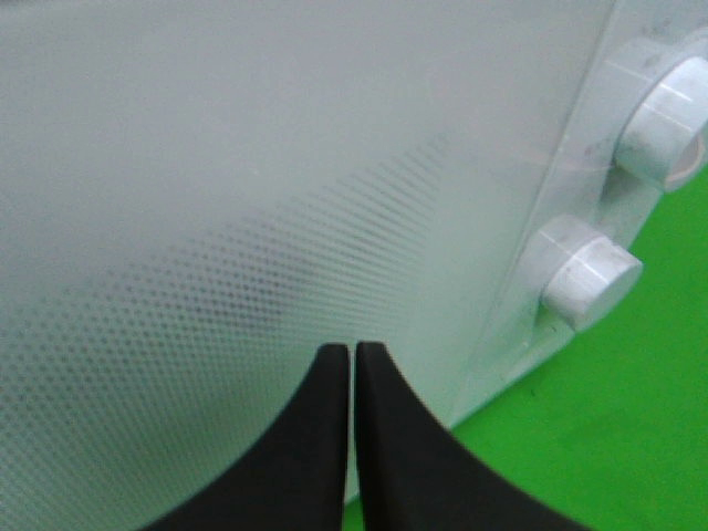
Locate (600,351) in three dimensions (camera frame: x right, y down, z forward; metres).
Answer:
(0.153, 0.068, 0.339)

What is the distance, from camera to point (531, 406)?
0.315 metres

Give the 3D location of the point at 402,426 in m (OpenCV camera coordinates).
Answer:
(0.008, 0.028, 0.084)

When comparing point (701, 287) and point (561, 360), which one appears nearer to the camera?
point (561, 360)

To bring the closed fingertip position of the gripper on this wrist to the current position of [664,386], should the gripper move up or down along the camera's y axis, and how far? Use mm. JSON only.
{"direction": "down", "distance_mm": 53}

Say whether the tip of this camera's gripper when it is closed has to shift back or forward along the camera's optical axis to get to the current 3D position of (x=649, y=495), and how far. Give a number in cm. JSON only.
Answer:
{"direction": "forward", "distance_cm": 16.1}

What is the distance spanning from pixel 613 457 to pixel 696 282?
0.502 feet

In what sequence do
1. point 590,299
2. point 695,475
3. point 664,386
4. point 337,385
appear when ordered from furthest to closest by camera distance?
point 664,386, point 695,475, point 590,299, point 337,385

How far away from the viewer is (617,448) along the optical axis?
0.977ft

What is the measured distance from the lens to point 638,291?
1.217 ft

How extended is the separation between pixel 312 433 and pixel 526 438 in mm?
256

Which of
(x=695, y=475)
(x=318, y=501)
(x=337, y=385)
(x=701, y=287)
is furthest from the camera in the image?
(x=701, y=287)

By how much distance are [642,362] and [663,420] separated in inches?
1.46

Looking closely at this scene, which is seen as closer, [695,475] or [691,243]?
[695,475]

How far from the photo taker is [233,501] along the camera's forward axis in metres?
0.064

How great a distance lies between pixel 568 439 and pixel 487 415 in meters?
0.044

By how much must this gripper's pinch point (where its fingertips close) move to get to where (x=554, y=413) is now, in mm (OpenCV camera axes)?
(115, 66, 191)

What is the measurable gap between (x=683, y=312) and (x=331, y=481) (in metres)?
0.362

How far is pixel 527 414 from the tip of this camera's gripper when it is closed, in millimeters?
225

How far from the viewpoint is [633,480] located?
0.940 feet

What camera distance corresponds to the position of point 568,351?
1.113ft

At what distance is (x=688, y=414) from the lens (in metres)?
0.310

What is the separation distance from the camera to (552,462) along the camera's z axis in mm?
294

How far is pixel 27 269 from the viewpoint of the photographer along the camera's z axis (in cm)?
9.4

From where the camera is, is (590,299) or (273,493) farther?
(590,299)

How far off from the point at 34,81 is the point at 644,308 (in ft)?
1.228

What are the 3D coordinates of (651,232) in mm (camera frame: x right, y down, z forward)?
(223, -6, 411)
